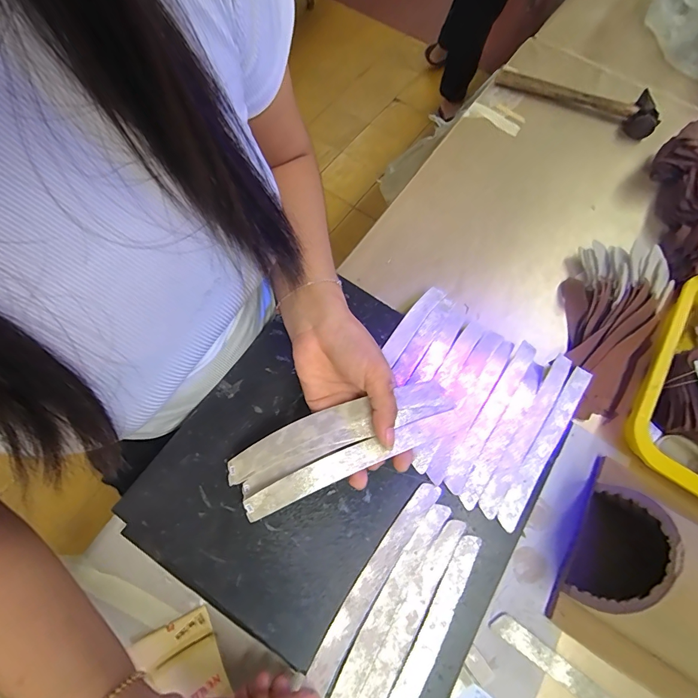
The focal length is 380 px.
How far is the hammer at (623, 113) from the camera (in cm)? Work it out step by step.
Opposite edges: (503, 66), (655, 127)
Actual size across the view: about 25.9 cm
Apparent size = sqrt((655 - 503)^2 + (127 - 66)^2) = 164 px
Depth = focal length * actual size / apparent size = 380 * 25.9 / 164 = 60.0 cm
